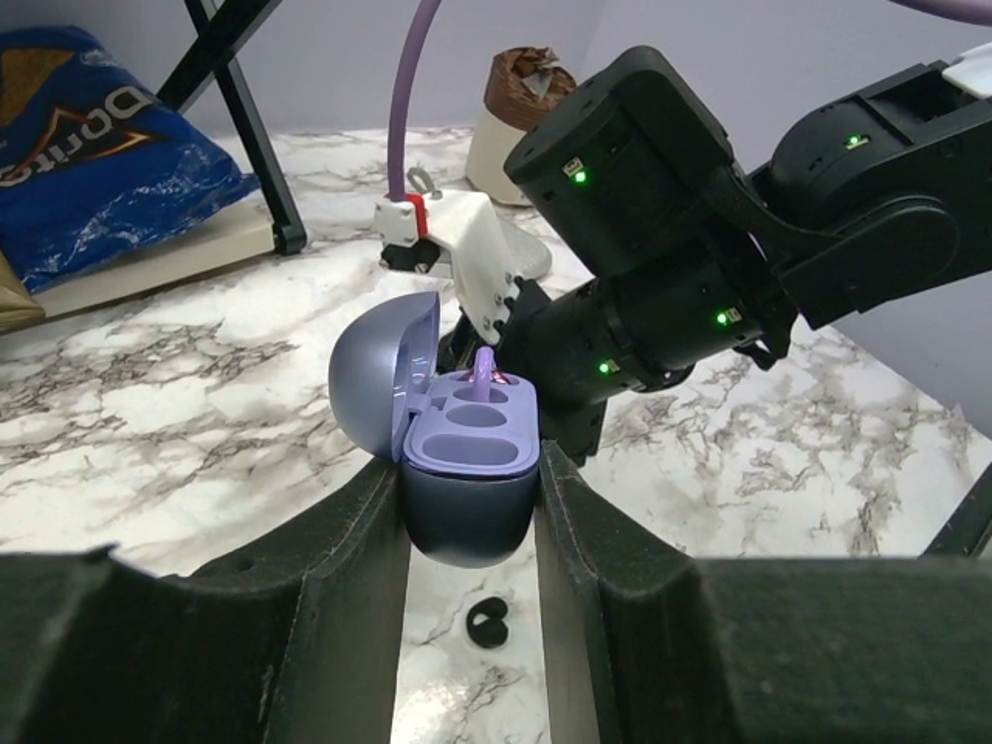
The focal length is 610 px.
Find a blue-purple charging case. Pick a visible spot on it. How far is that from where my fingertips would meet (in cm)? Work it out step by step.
Where the fingertips would meet: pixel (474, 456), depth ≈ 14.9 cm
Blue-purple charging case: pixel (467, 453), depth ≈ 12.3 cm
Forward = object depth − fingertip depth = 12.3 − 14.9 = -2.6 cm
Right of the fingertips ≈ 0.0 cm
Down from the fingertips ≈ -0.4 cm
Total distance = √(forward² + right² + down²) = √((-2.6)² + 0.0² + (-0.4)²) = 2.6 cm
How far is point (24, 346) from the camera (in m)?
0.375
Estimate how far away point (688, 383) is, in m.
0.533
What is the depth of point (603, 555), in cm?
7.9
